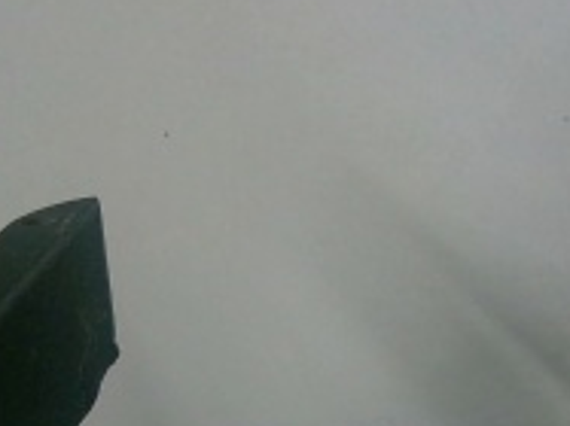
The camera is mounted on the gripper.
distance camera pixel 272,321
A) 34.1 cm
B) 16.2 cm
=> B
In the actual world, pixel 288,266 is how far from pixel 153,384?
A) 4.5 cm
B) 1.1 cm
C) 2.2 cm
D) 9.0 cm
=> A
Distance of pixel 315,351 from the lens?
A) 10.4 cm
B) 6.9 cm
C) 15.5 cm
D) 4.6 cm
=> C
Quick one: depth of pixel 288,266?
A) 16.8 cm
B) 9.0 cm
C) 4.8 cm
=> A
Let me check the distance from pixel 297,153 to pixel 272,321.
A) 4.8 cm
B) 3.3 cm
=> A
Which one is farther, camera-wise: pixel 269,47 or pixel 153,384?
A) pixel 269,47
B) pixel 153,384
=> A
What is the depth value of pixel 220,132?
A) 36.6 cm
B) 10.4 cm
C) 19.5 cm
=> C
Work out how far pixel 315,351 is from pixel 269,47.
A) 18.7 cm
B) 5.1 cm
C) 2.7 cm
D) 9.8 cm
=> D
